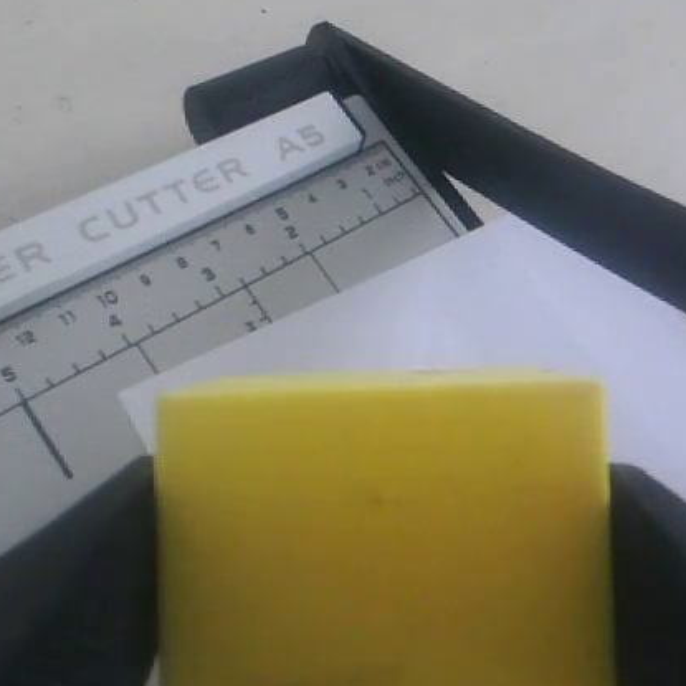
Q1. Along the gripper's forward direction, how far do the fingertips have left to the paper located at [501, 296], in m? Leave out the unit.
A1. 0.114

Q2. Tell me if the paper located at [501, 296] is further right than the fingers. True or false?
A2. true

